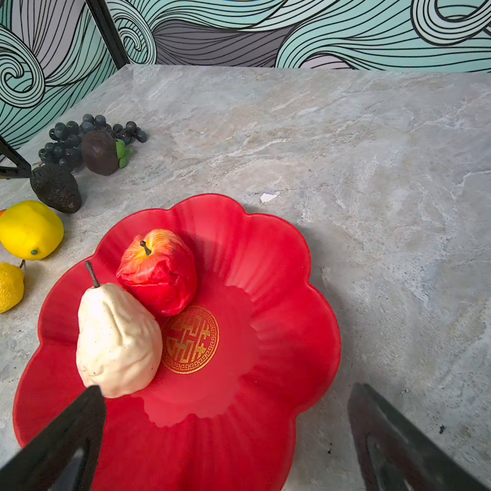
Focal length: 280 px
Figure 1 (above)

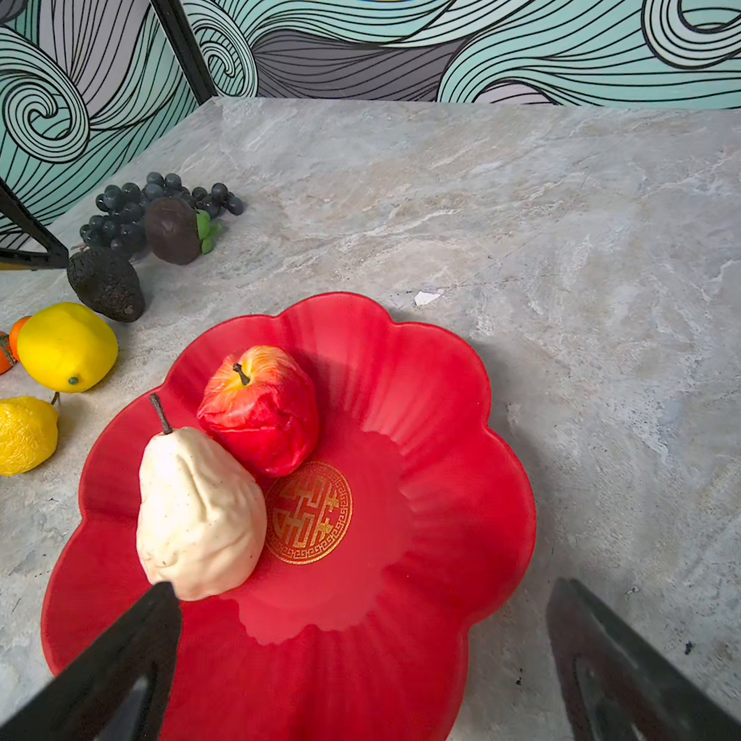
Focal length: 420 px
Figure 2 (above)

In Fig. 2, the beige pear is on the left.
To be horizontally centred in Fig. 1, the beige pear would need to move right.
